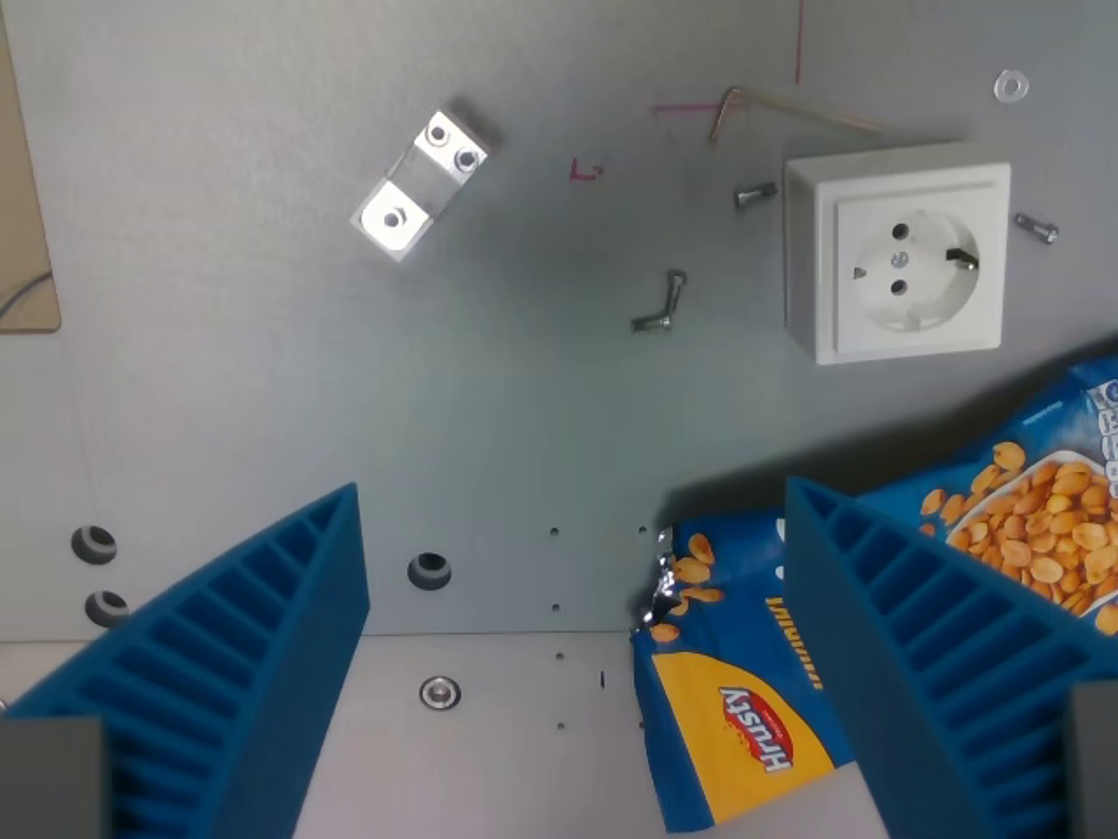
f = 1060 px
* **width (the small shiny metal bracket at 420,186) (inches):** 0.9
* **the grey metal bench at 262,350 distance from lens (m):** 0.423
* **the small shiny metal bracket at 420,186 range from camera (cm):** 37.7
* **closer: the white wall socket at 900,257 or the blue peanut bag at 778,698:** white wall socket
